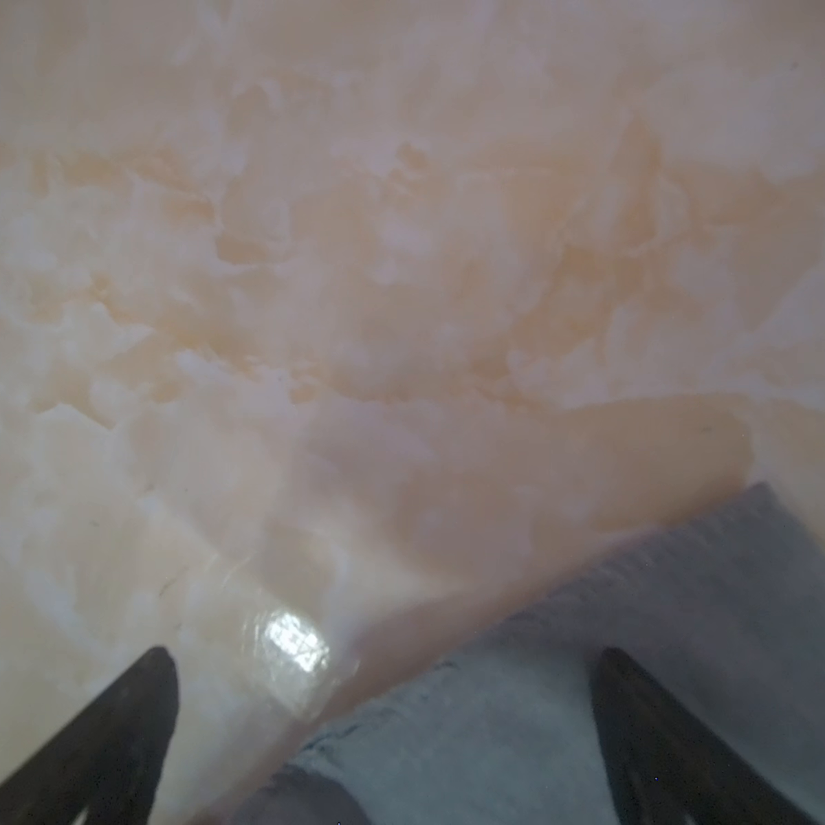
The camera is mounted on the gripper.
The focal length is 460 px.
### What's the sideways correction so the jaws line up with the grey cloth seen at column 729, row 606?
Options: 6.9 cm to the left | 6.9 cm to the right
6.9 cm to the right

